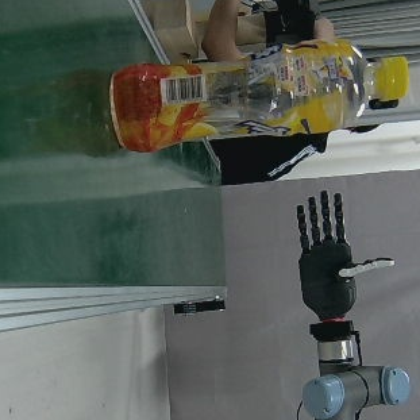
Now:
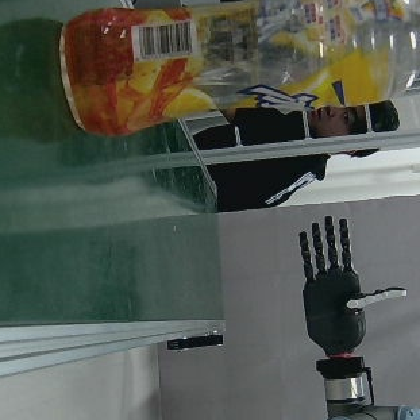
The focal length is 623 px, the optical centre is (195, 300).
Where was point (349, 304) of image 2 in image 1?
[340, 273]
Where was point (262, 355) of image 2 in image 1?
[261, 320]
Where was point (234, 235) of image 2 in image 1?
[236, 206]
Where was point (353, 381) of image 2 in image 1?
[343, 343]
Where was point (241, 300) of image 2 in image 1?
[242, 268]
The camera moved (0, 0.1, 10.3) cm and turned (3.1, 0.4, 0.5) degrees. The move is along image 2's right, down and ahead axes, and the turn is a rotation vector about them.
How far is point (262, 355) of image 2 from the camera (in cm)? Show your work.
Same point in image 1: (261, 320)
Lens distortion: small
Corrected for the turn = (261, 320) rotated by (-3.1, -0.4, -0.5) degrees = (257, 353)
Shift in x = 257 - 262 = -5 px, too small to triangulate
Depth by eye: about 151.5 cm
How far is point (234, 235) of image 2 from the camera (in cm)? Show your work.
Same point in image 1: (236, 206)
Lens distortion: small
Corrected for the turn = (236, 206) rotated by (-3.1, -0.4, -0.5) degrees = (231, 240)
Shift in y = 240 - 235 = 5 px, too small to triangulate
Depth by eye: about 153.2 cm
